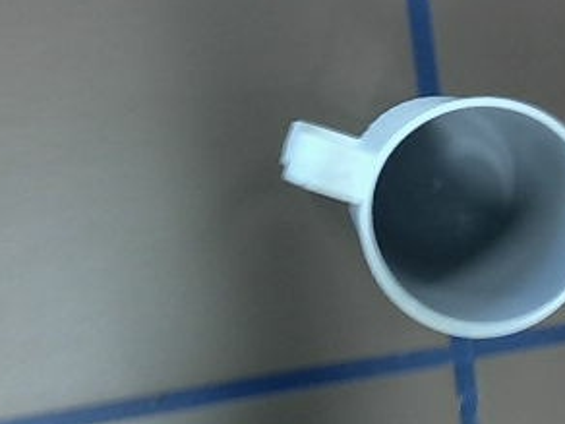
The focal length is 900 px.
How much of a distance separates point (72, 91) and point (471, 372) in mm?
213

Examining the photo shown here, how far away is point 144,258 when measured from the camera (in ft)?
1.293

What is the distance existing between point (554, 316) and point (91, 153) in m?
0.217

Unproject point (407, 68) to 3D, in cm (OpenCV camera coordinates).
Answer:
(5.4, -6.2, 38.2)

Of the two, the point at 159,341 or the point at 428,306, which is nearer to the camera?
the point at 428,306

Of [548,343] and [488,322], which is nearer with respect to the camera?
[488,322]

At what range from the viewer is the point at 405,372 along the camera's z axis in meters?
0.405

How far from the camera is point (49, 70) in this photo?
380 mm

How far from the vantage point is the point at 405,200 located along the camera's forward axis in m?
0.390

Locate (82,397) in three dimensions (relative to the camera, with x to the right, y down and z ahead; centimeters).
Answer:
(-8.7, 8.1, 40.4)

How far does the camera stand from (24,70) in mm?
380

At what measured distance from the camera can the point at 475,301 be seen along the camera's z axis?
331 millimetres

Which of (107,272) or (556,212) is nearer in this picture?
(556,212)

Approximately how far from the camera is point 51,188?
389 millimetres

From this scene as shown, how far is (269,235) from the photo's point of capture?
0.394 m

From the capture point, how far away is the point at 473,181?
390mm

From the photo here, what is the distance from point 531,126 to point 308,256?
126mm

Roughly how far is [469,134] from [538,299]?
3.97 inches

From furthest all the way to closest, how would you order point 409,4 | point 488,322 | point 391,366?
1. point 391,366
2. point 409,4
3. point 488,322

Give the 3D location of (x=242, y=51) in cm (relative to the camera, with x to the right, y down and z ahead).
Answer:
(-1.6, -6.7, 38.0)

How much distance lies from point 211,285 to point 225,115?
0.244 feet

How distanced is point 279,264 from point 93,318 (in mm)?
83

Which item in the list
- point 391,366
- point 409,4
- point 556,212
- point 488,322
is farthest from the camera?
point 391,366
